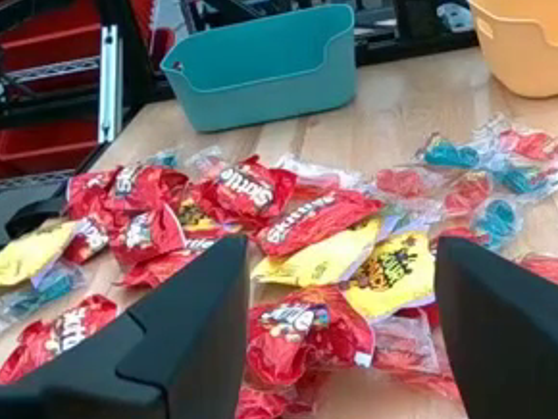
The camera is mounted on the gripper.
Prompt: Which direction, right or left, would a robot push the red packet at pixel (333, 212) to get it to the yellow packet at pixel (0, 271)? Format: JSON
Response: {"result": "left"}

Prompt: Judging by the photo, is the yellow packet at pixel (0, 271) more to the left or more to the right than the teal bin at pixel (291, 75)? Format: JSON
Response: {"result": "left"}

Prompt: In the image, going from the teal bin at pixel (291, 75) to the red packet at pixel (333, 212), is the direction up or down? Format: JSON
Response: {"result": "down"}

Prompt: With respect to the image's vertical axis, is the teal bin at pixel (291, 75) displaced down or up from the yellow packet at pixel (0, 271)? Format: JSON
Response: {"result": "up"}

